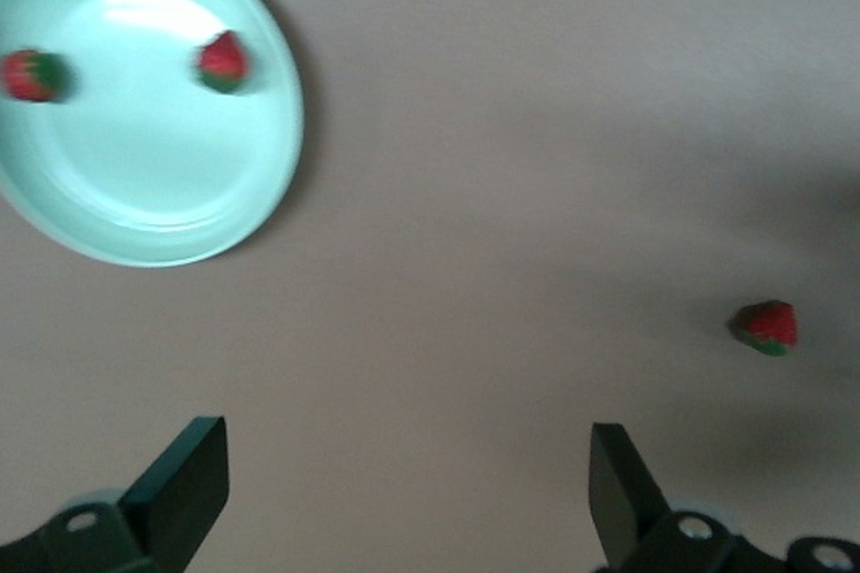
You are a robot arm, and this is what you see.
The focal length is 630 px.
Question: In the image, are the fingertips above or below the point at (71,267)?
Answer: Below

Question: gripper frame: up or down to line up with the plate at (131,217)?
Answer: Up

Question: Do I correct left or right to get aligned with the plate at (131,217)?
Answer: Left

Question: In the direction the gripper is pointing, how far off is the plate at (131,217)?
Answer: 246mm

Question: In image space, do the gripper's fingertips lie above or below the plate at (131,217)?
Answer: Below

